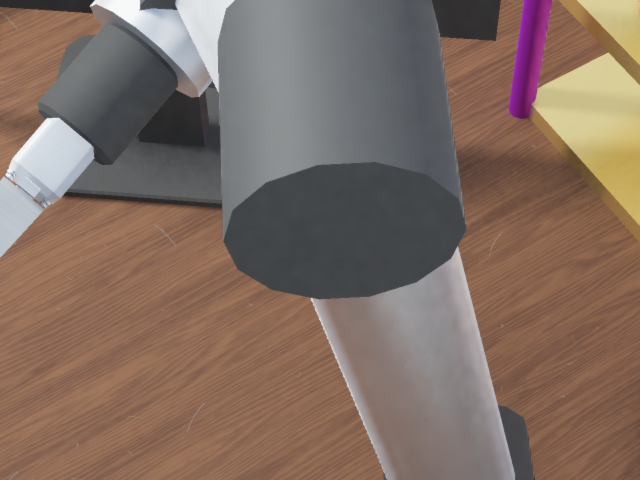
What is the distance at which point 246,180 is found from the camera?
23.29 inches

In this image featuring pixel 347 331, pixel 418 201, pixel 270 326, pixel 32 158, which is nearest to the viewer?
pixel 418 201

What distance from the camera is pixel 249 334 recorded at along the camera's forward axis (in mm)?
1162

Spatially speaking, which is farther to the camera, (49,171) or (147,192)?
(147,192)

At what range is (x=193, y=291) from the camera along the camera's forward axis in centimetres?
118.4

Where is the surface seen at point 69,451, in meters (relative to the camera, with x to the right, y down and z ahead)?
(-0.184, 0.155, 1.108)

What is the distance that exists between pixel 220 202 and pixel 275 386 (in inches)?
6.72

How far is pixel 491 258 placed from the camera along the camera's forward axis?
3.931 feet

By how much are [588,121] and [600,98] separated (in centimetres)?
2.7

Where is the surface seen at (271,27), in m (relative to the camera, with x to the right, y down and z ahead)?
(-0.020, -0.087, 0.620)

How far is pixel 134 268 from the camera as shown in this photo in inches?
47.13

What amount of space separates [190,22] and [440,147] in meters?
0.196

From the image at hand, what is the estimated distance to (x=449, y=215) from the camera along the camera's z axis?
605mm

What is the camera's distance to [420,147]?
0.588 meters

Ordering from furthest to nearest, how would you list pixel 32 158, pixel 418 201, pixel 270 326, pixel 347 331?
pixel 270 326
pixel 32 158
pixel 347 331
pixel 418 201

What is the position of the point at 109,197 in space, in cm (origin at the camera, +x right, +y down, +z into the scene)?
(-17.1, -3.5, 123.1)

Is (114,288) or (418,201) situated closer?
(418,201)

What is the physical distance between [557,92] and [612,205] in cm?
11.5

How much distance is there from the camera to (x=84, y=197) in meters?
1.237

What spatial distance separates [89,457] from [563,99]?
1.608 feet

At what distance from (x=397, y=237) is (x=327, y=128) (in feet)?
0.201

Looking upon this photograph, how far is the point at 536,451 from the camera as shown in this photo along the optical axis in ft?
3.620
